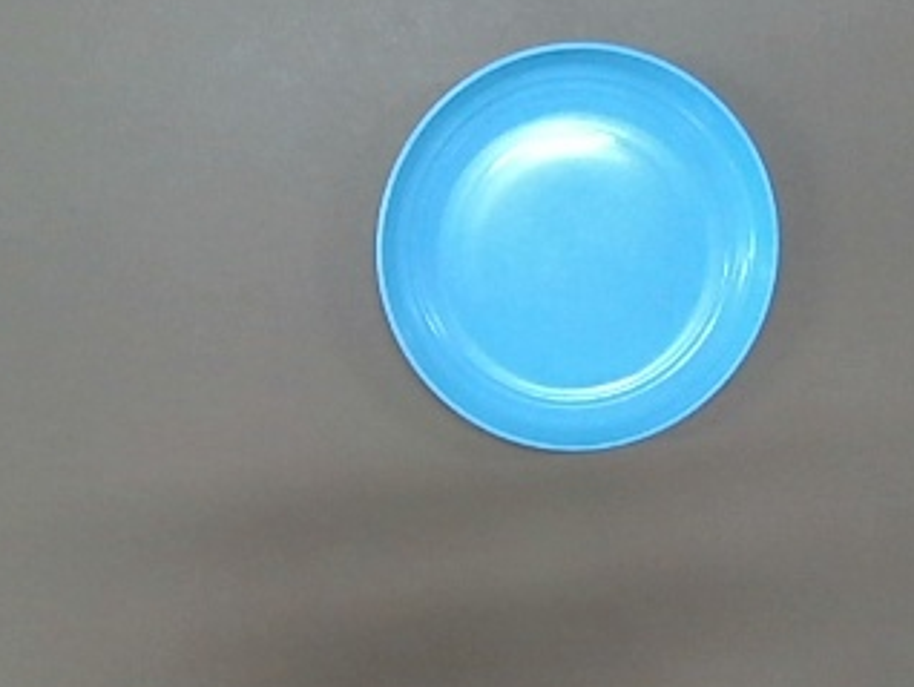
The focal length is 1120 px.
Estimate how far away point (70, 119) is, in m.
0.549
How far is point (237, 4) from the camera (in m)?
0.539
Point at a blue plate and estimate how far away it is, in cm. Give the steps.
Position in the image: (576, 240)
Edge pixels: (577, 44), (577, 449)
Span in pixels = 449 - 44 = 405 px
Actual span: about 19.7 cm
Depth = focal length * actual span / span in pixels = 1120 * 19.7 / 405 = 54.5 cm
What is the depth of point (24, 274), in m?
0.566
